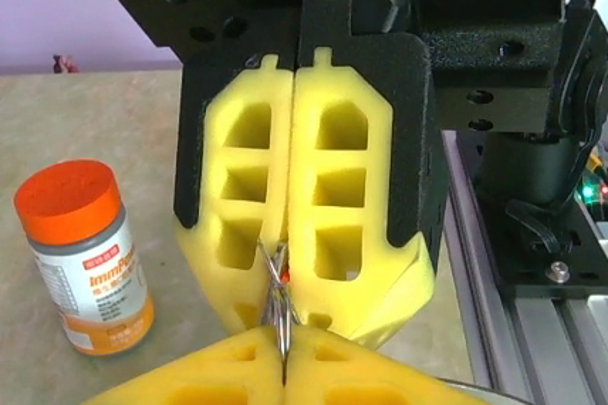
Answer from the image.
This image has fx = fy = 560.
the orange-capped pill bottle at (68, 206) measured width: 49 mm
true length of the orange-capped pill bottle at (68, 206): 114 mm
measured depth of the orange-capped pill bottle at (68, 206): 276 mm
